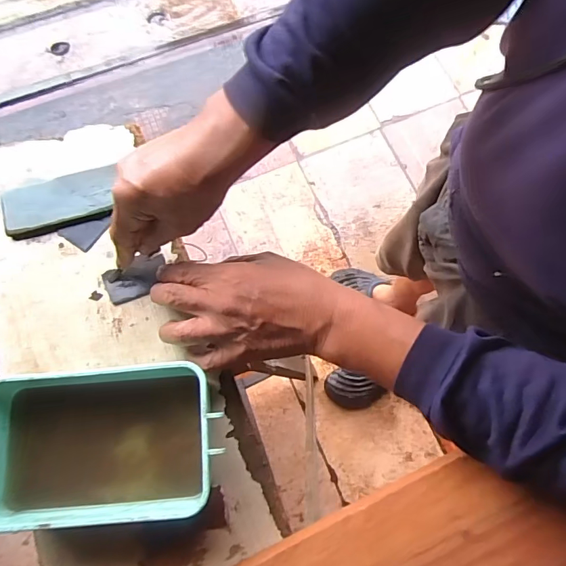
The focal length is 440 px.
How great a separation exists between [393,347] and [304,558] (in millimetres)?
171

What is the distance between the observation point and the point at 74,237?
0.444m

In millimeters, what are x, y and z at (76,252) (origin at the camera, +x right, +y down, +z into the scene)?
(-206, -31, 435)

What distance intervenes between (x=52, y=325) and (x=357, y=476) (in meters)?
1.003

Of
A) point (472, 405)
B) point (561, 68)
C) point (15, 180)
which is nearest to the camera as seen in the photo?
point (561, 68)

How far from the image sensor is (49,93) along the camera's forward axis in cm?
157.3

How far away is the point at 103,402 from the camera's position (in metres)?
0.375

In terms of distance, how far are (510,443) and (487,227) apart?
16.2 cm

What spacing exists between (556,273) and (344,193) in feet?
3.824

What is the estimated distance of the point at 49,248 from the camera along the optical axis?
438 mm

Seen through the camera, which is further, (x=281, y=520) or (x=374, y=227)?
(x=374, y=227)

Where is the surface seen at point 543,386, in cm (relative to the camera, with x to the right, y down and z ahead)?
(17.9, 7.1, 29.8)

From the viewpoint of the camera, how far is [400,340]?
329mm

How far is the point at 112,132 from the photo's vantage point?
477mm

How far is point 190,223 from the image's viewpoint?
35.8cm

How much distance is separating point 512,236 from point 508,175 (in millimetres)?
50

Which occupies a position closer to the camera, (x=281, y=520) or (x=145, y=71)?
(x=281, y=520)

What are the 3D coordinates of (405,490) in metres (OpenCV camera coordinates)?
(0.095, 0.162, 0.340)

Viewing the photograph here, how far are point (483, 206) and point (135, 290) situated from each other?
1.034 feet

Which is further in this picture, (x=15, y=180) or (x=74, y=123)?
(x=74, y=123)

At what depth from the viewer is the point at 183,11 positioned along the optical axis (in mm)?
1746

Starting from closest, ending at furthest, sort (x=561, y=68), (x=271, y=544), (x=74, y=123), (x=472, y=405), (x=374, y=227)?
(x=561, y=68) < (x=472, y=405) < (x=271, y=544) < (x=374, y=227) < (x=74, y=123)

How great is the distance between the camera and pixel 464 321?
1.652 ft
